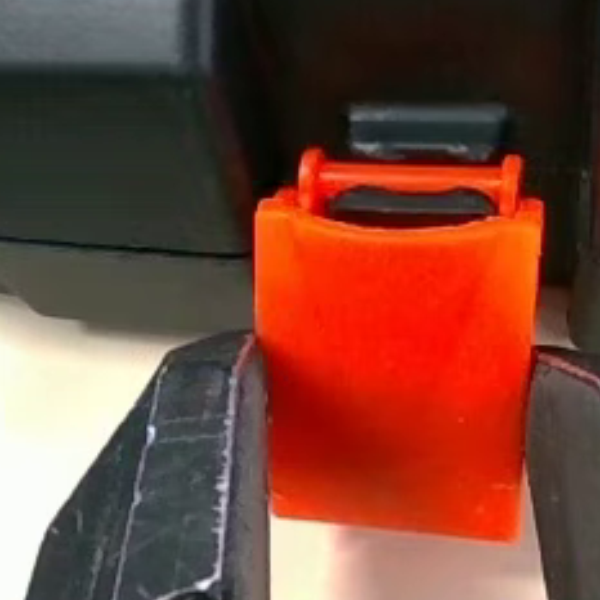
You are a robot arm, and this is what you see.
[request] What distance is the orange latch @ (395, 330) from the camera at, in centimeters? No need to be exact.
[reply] 10cm
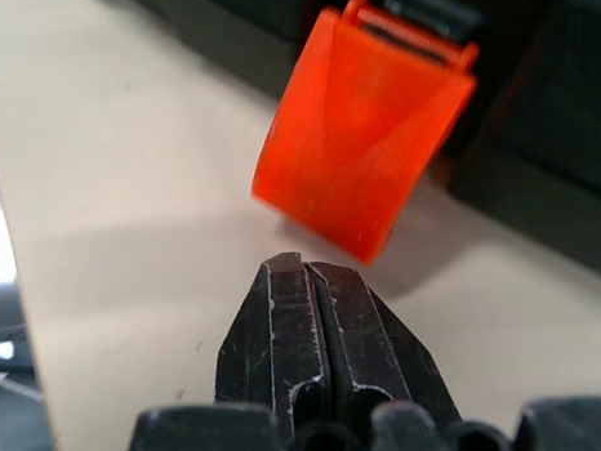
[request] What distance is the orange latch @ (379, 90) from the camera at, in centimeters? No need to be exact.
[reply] 9cm
